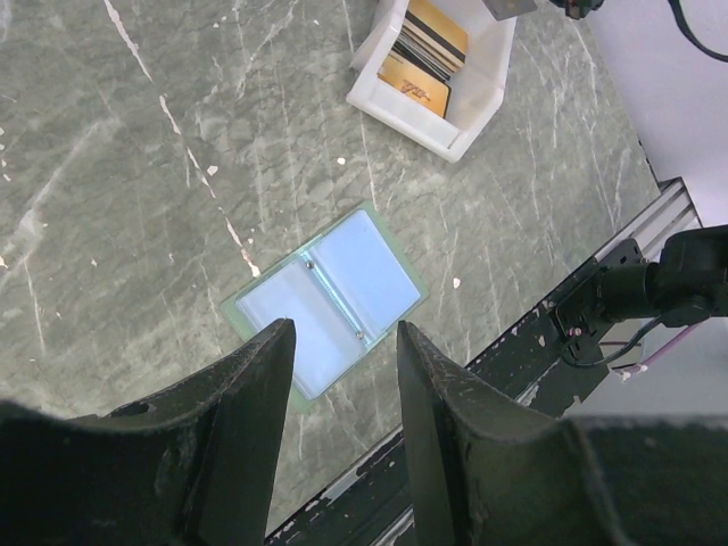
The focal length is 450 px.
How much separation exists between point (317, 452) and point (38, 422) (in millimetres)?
333

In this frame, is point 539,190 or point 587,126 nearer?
point 539,190

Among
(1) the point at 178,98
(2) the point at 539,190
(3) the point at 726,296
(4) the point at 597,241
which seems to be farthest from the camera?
(4) the point at 597,241

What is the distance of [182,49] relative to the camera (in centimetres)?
33.8

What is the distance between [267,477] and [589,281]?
50.1cm

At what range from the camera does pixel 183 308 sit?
0.312 meters

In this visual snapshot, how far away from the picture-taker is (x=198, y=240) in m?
0.324

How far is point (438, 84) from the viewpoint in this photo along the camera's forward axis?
0.438 m

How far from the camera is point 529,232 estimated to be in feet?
1.636

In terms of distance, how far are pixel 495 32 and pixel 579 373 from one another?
0.372 metres

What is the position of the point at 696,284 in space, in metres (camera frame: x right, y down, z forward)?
(0.312, 0.008, 0.411)

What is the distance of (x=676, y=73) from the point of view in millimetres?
625

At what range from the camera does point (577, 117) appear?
577 millimetres

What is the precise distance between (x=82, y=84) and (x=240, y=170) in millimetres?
117

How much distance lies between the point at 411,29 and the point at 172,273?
312 millimetres

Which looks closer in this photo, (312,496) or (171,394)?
(171,394)

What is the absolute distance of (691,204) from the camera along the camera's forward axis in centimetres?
69.1

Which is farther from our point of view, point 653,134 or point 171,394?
point 653,134

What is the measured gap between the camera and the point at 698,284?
0.409 meters

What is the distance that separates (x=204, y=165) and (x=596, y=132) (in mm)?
518

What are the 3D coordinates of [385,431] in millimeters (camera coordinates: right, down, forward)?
(19, 131, 375)

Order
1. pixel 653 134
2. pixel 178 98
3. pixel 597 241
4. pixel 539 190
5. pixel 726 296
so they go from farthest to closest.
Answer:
pixel 653 134, pixel 597 241, pixel 539 190, pixel 726 296, pixel 178 98

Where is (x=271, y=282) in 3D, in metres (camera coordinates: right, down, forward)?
(-0.068, 0.005, 0.332)
